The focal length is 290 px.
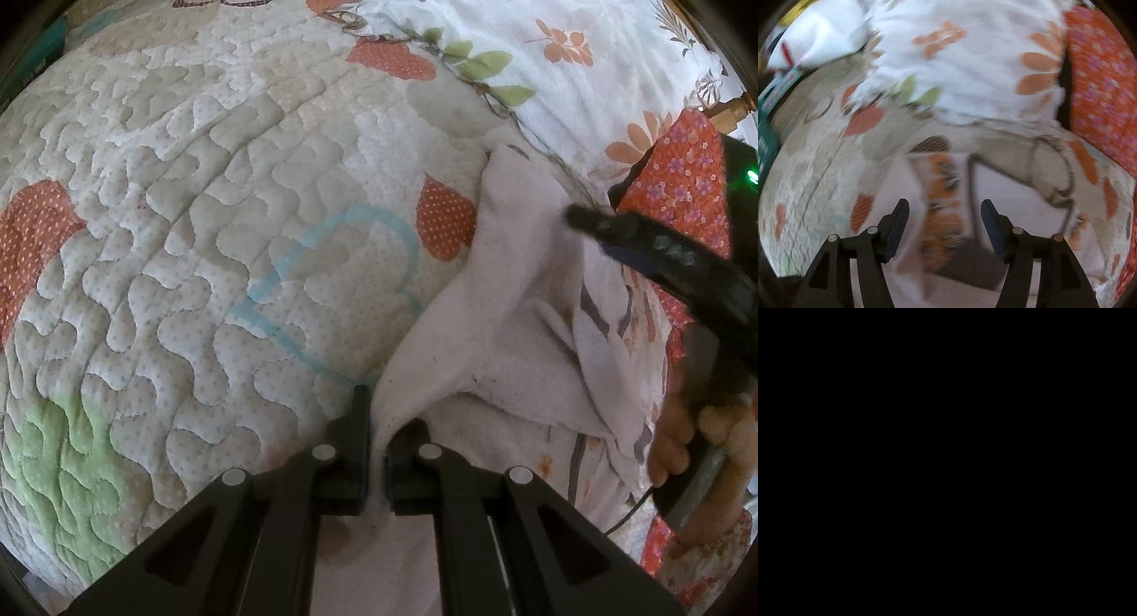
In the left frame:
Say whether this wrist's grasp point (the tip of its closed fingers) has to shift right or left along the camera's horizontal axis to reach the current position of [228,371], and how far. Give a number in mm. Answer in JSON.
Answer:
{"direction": "left", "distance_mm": 56}

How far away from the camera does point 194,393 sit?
91 mm

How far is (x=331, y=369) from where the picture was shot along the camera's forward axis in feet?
0.395

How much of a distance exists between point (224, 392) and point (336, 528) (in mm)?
72

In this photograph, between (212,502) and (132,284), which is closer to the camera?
(212,502)

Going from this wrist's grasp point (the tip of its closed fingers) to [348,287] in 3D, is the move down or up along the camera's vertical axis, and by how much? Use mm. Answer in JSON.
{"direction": "up", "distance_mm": 49}

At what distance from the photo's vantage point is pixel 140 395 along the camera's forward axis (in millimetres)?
79

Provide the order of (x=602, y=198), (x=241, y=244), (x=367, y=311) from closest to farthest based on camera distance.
1. (x=241, y=244)
2. (x=367, y=311)
3. (x=602, y=198)

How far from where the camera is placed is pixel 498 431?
0.139m

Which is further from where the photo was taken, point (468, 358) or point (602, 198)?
point (602, 198)

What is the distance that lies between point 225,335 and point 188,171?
7.9 centimetres

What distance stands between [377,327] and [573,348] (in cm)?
14.3

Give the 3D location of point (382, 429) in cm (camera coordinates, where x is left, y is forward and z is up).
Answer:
(-0.2, 9.3, -3.8)

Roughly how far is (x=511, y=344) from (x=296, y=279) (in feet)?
0.393

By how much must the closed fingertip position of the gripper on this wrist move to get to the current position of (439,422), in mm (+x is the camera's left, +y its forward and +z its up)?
(-31, 1, -15)

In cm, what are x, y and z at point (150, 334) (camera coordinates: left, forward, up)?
(8.6, 8.7, -0.6)

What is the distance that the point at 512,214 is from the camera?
0.570ft

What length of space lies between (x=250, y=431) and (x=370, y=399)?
0.049 metres

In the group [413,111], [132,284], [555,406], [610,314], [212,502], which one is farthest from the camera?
[610,314]

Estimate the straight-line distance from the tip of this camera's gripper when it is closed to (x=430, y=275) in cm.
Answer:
7.1

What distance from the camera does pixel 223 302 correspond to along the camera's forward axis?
10.5 centimetres

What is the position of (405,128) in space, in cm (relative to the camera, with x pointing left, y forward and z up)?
(-2.2, 17.3, 13.3)

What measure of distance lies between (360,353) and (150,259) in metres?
0.101

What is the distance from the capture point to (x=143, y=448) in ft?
0.242

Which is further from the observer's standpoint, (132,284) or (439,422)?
(439,422)

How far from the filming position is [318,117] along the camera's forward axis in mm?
144

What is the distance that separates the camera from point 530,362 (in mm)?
154
